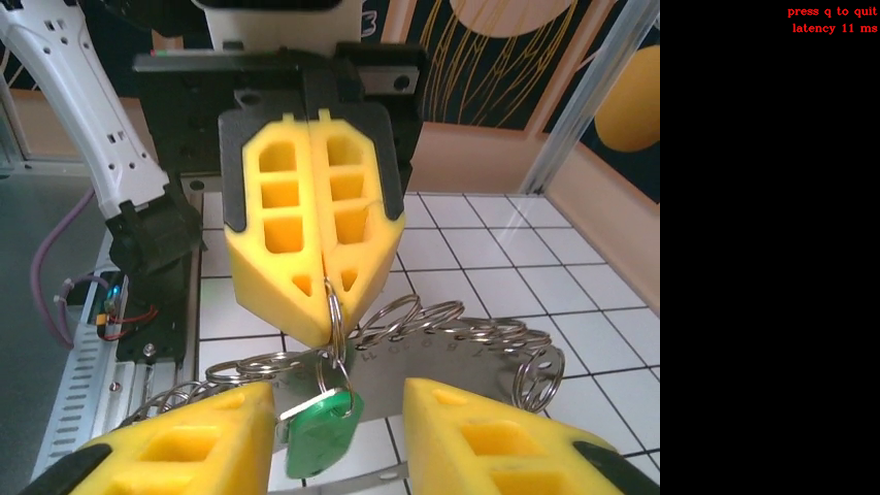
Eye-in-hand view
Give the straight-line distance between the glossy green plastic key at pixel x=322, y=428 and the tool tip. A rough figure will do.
About 2 centimetres.
